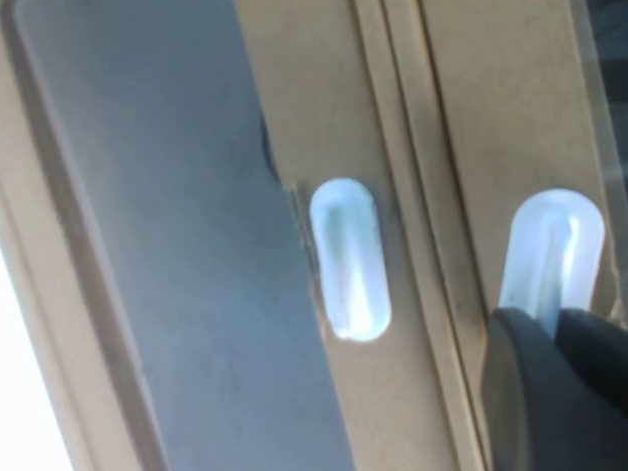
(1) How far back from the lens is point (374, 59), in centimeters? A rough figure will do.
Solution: 14 centimeters
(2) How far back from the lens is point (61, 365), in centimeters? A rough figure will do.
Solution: 22 centimeters
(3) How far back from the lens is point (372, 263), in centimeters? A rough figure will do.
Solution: 15 centimeters
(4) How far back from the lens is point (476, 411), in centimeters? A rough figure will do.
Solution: 15 centimeters
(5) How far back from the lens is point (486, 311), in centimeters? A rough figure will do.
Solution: 14 centimeters
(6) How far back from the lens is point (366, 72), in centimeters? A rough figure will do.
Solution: 15 centimeters
